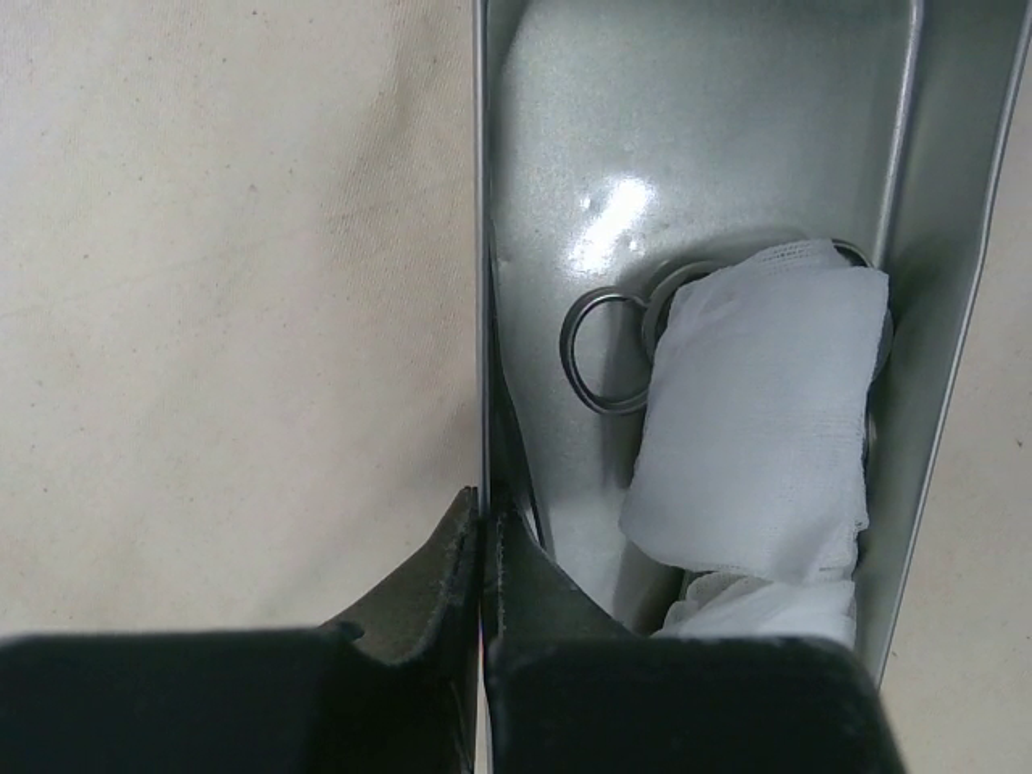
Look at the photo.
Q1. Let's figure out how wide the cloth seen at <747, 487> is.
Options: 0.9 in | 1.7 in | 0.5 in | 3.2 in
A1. 1.7 in

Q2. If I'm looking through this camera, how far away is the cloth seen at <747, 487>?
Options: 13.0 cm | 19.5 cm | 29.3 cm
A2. 13.0 cm

